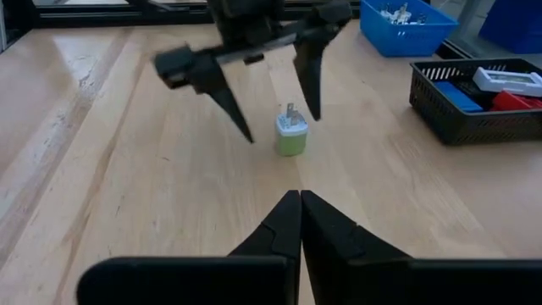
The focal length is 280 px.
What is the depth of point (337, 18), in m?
0.25
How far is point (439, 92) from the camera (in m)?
0.29
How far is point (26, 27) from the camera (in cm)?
50.6
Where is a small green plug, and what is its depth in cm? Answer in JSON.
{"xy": [290, 136], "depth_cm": 27.2}
